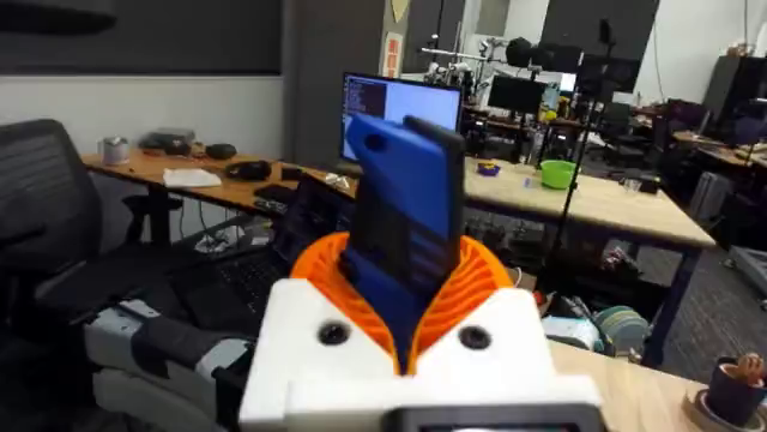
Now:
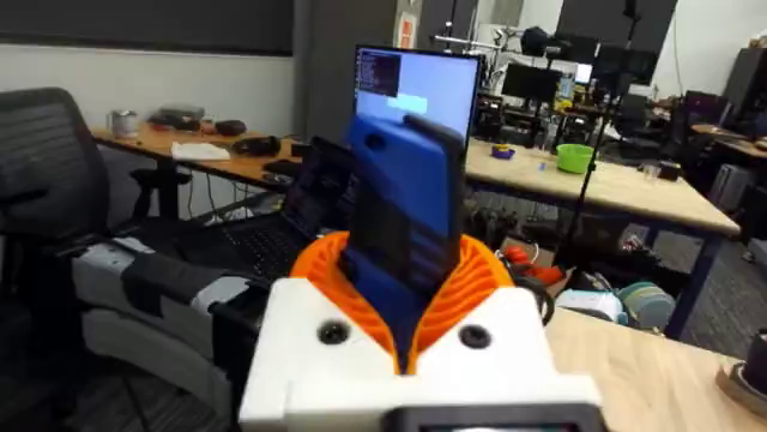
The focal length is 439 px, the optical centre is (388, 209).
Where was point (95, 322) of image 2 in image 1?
[105, 381]
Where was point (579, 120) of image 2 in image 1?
[561, 137]
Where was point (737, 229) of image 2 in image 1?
[713, 243]
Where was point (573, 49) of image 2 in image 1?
[557, 60]
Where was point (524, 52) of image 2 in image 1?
[509, 62]
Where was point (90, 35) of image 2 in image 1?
[81, 64]
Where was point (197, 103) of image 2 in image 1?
[187, 126]
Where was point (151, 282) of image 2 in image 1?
[158, 347]
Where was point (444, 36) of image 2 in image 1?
[430, 48]
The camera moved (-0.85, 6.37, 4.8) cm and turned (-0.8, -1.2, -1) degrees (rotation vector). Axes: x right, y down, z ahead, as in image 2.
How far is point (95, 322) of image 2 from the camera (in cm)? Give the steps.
In image 1: (105, 381)
Lens distortion: small
Without the rotation = (105, 381) rotated by (0.8, 1.2, 1) degrees = (116, 367)
Parallax in y = 367 − 322 = 45 px
Pixels from centre = 367 − 209 = 158 px
Depth = (focal length × move down − pixels from centre × move ahead) ÷ parallax = (439 × 6.37 − 158 × 4.8) ÷ 45 = (2796.43 − 758.4) ÷ 45 = 2038.03 ÷ 45 = 45.3 cm
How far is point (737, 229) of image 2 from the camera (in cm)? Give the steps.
In image 1: (713, 243)
Lens distortion: small
Without the rotation = (713, 243) rotated by (0.8, 1.2, 1) degrees = (726, 243)
Parallax in y = 243 − 229 = 14 px
Pixels from centre = 243 − 209 = 34 px
Depth = (focal length × move down − pixels from centre × move ahead) ÷ parallax = (439 × 6.37 − 34 × 4.8) ÷ 14 = (2796.43 − 163.2) ÷ 14 = 2633.23 ÷ 14 = 188.1 cm
